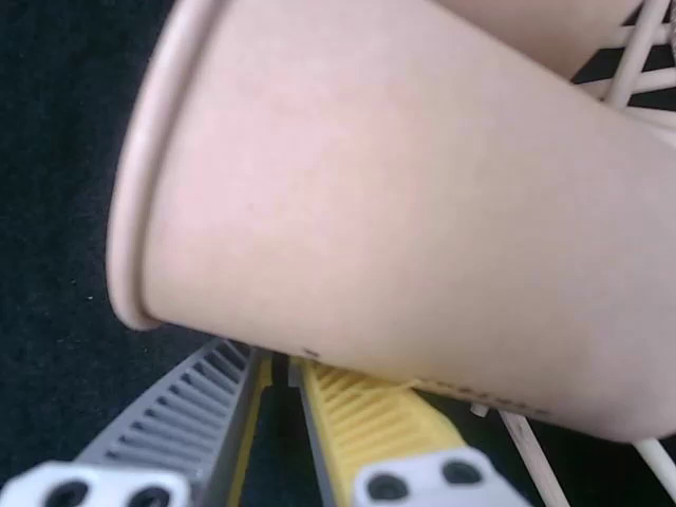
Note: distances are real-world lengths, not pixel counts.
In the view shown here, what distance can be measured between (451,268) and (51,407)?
12.6 cm

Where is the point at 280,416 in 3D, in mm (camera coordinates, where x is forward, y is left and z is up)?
(137, 13, -48)

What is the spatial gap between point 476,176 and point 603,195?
0.02 meters

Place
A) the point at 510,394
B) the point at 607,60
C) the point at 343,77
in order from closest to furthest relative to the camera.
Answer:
the point at 343,77 → the point at 510,394 → the point at 607,60

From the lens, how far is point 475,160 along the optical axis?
0.07 metres

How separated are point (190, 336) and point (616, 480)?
12.6cm

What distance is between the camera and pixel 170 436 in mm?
85

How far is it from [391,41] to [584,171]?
3.7cm

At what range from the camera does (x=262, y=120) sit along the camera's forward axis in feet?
0.22

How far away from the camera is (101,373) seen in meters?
0.14

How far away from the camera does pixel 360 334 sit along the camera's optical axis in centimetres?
8.2

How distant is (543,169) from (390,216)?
2.5cm

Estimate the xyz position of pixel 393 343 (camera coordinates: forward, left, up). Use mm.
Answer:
(83, -12, -17)

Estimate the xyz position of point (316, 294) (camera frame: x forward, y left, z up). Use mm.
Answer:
(78, 2, -8)

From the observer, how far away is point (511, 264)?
3.01 inches

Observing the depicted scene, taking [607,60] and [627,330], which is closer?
[627,330]

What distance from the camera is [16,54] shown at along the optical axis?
0.14 metres

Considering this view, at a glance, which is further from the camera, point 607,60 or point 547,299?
point 607,60

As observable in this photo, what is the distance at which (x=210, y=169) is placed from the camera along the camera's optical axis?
2.62 inches

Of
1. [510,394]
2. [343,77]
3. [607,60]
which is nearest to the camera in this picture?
[343,77]

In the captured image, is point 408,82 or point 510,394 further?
point 510,394

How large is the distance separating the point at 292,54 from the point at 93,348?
0.366 ft

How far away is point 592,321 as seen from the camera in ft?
0.27
